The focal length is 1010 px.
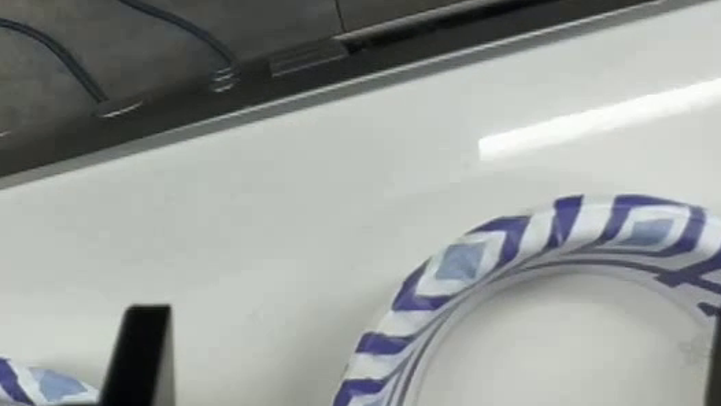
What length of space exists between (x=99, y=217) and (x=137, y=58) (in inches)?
32.94

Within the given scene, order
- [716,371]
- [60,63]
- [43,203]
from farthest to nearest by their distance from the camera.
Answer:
1. [60,63]
2. [43,203]
3. [716,371]

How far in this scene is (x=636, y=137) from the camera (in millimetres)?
313

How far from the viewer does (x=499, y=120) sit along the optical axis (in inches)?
12.16

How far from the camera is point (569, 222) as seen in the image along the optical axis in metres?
0.269

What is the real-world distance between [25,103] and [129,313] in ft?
3.353

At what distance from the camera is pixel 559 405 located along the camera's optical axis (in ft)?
1.044

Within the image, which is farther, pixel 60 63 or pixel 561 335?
pixel 60 63

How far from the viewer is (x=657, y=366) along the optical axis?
0.318m

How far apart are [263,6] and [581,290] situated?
0.855m

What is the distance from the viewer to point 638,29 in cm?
30.9

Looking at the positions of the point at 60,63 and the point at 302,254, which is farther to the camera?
the point at 60,63

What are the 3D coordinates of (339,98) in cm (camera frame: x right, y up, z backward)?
(-0.7, 3.2, -30.5)

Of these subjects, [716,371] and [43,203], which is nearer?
[716,371]

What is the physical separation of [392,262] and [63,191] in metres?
0.103

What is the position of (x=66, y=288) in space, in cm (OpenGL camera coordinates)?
(-9.1, -2.7, -30.4)

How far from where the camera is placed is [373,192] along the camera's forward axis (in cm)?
30.9

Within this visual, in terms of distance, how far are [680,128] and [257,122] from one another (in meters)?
0.127

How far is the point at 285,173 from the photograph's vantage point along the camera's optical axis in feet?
1.002

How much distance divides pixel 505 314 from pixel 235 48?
852mm

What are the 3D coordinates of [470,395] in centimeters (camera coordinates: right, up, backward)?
(3.3, -5.9, -31.4)

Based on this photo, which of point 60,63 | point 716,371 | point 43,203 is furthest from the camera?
point 60,63

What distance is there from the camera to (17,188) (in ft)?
0.982
